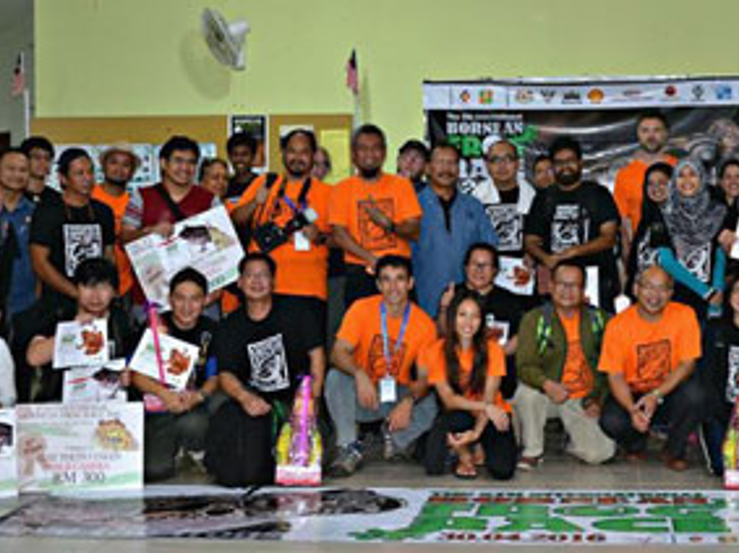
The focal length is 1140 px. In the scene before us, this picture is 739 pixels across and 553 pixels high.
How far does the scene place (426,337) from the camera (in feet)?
18.6

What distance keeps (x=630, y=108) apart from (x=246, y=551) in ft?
17.2

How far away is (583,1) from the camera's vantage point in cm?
842

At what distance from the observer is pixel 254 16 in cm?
885

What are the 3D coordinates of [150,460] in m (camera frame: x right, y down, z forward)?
(-1.00, 0.85, 5.48)

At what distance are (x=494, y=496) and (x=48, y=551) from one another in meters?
1.79

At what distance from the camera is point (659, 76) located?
821 cm

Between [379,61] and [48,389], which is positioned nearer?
[48,389]

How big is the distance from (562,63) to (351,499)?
4.58 metres

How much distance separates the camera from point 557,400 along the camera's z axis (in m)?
5.67

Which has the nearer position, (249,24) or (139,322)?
(139,322)

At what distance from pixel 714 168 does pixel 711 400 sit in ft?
9.73

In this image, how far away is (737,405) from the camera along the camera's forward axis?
5093mm

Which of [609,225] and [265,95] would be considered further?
[265,95]

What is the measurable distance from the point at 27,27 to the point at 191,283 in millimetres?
6726

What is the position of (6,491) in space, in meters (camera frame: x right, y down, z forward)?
(-1.54, 0.92, 5.17)

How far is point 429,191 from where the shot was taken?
6.28 metres

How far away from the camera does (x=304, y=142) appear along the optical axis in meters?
6.32

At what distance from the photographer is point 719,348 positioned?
217 inches

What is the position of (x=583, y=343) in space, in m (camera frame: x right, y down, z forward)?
(1.08, 0.34, 5.72)

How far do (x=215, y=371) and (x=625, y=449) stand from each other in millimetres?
2093
